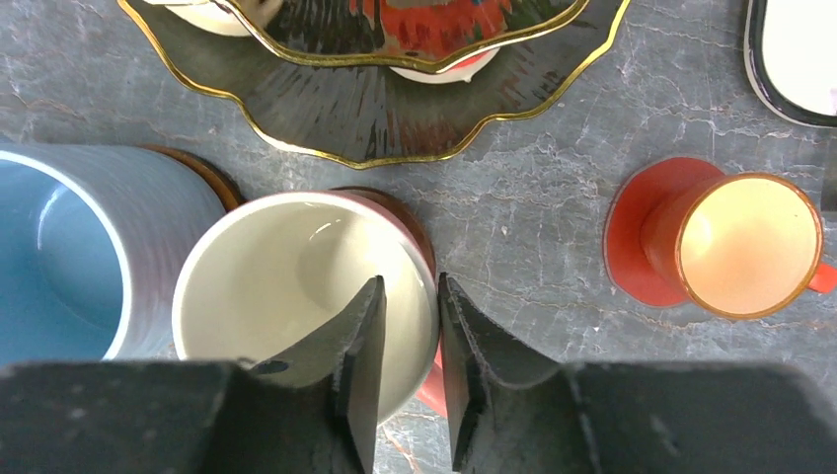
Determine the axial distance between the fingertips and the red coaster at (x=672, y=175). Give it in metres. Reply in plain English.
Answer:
The approach depth from the fingertips to the red coaster at (x=672, y=175) is about 0.095 metres.
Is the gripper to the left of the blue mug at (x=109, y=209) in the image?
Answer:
No.
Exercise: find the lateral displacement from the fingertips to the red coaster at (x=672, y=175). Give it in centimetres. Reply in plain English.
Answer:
The arm's lateral step to align the jaws with the red coaster at (x=672, y=175) is 14.4 centimetres right.
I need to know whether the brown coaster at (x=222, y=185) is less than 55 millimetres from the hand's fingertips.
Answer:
No.
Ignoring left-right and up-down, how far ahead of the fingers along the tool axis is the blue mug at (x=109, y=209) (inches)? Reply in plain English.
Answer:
The approach-axis offset between the TCP and the blue mug at (x=109, y=209) is 0.6 inches.
